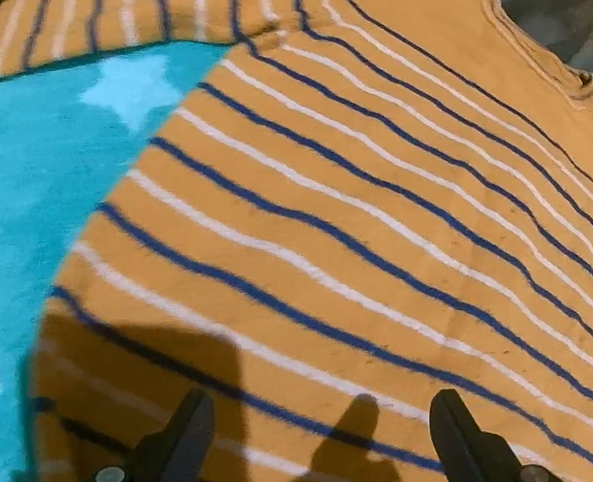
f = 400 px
[request] The surface at (584, 67) — depth?
A) 327 millimetres
B) 465 millimetres
[reply] A
[request] Can you tell me whether the surface at (381, 10) or the surface at (507, 349) is closer to the camera?
A) the surface at (381, 10)
B) the surface at (507, 349)
[reply] B
[request] Does the surface at (370, 355) sit beyond the 380 millimetres mark from the camera?
A) Yes
B) No
[reply] B
[request] Tell me if the surface at (520, 377) is beyond 90 millimetres from the camera.
A) No
B) Yes
[reply] B
[request] the depth at the surface at (279, 121)?
A) 421 millimetres
B) 198 millimetres
[reply] B
[request] depth from camera for the surface at (362, 400)
A) 271 millimetres
B) 464 millimetres
C) 159 millimetres
D) 794 millimetres
[reply] C
